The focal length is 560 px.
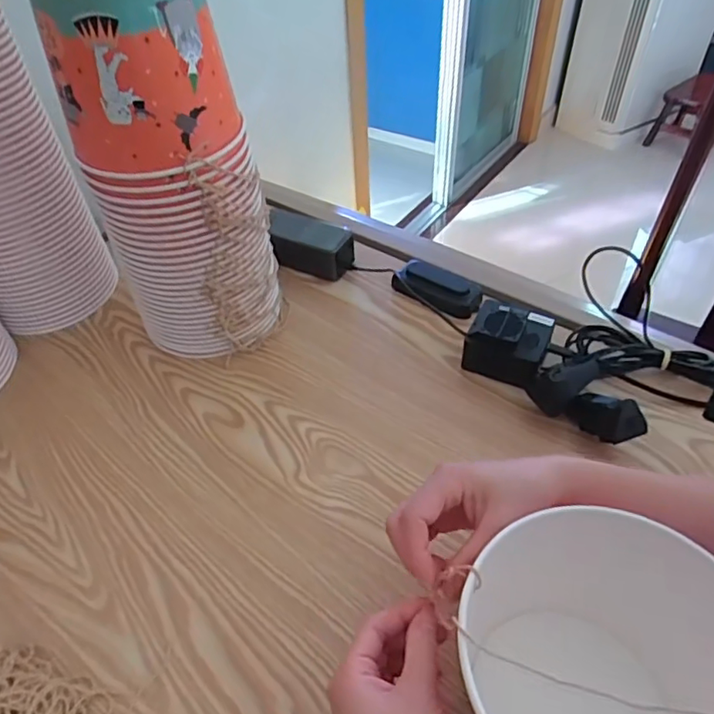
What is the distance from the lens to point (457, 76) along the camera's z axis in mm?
1994

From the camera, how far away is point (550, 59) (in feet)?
8.039

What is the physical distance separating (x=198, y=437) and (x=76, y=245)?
28.1cm

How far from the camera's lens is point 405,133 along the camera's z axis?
2.509 m

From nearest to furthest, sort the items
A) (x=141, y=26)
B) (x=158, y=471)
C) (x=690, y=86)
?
(x=141, y=26) < (x=158, y=471) < (x=690, y=86)

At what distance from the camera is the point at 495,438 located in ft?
1.810

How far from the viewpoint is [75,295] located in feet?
2.209

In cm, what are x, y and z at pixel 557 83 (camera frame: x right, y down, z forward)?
(88.7, -122.2, 253.4)

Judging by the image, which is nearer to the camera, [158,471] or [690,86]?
[158,471]

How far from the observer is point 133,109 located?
1.419 feet

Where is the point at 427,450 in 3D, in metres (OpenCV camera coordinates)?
(0.066, 0.089, 0.545)

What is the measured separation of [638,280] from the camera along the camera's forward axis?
3.786 ft

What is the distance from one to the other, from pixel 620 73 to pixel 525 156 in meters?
0.478

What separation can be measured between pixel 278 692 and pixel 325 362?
1.049 ft

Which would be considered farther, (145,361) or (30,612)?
(145,361)

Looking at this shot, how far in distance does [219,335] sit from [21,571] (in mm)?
283

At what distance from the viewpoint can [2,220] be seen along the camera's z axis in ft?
1.916

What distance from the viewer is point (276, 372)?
2.020 feet

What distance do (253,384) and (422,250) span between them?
300 mm

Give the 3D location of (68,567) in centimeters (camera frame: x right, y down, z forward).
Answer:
(-24.5, 17.8, 47.0)

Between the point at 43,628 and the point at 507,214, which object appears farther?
the point at 507,214

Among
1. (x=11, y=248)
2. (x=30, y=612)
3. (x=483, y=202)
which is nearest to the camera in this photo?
(x=30, y=612)

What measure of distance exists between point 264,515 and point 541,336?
323mm
